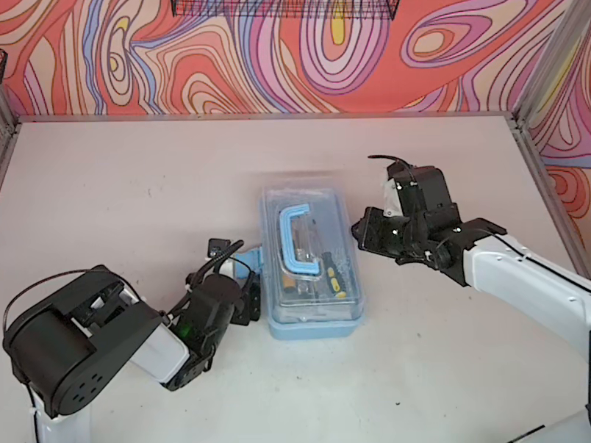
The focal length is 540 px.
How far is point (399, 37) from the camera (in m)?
1.138
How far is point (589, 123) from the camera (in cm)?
105.7
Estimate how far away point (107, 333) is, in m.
0.510
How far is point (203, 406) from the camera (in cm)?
83.5
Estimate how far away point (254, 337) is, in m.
0.903
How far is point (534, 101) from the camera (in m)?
1.235
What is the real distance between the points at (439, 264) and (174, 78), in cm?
74.2
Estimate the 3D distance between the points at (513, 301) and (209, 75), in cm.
80.1
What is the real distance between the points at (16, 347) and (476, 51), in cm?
106.3
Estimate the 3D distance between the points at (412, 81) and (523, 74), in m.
0.248
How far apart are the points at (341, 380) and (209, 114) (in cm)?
67.1
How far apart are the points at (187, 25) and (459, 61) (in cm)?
60.0
